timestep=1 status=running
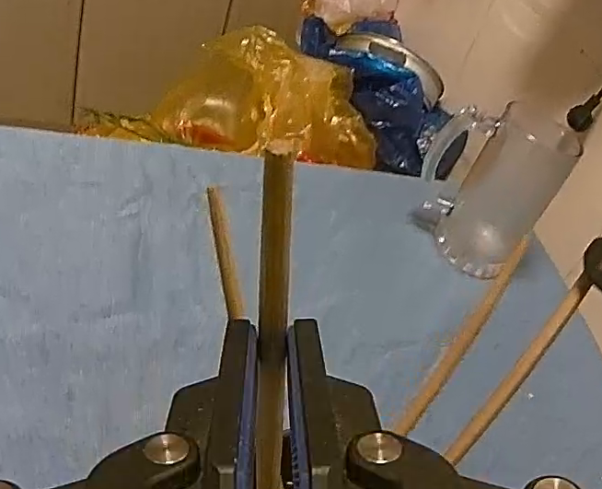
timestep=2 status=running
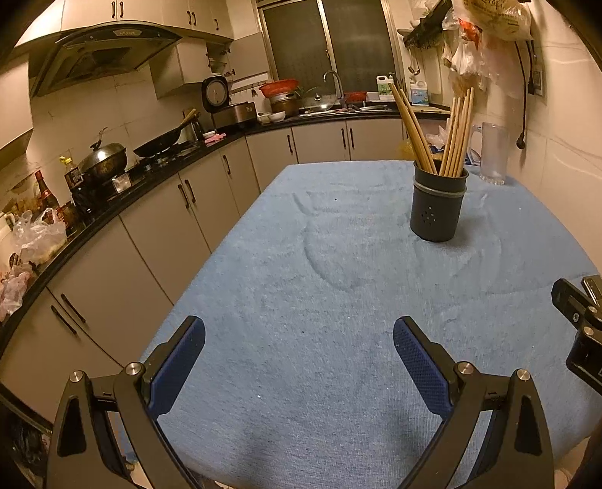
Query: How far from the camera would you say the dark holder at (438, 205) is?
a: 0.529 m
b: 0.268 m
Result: b
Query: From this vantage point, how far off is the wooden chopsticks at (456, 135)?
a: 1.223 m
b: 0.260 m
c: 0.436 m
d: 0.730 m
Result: b
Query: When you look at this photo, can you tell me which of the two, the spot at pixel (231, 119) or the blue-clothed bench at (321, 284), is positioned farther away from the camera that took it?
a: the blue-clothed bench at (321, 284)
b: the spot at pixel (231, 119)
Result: b
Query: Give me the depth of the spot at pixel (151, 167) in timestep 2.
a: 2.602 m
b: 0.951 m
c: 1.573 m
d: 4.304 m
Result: b
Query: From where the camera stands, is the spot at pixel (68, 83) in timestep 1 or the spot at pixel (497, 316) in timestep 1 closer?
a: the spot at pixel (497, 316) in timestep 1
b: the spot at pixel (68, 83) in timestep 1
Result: a
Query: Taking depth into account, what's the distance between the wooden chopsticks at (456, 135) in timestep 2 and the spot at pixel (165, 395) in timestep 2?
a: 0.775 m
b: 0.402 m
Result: b
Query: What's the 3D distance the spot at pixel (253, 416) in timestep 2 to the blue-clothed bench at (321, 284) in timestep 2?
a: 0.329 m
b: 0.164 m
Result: b
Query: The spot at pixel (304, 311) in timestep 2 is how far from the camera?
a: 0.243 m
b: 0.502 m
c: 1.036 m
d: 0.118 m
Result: a
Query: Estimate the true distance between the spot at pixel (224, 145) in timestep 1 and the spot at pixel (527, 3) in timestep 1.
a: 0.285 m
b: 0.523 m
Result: b
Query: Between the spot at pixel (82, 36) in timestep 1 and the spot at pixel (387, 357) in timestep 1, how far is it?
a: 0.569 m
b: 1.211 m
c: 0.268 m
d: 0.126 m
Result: b
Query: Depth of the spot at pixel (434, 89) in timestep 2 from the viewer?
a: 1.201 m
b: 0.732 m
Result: a
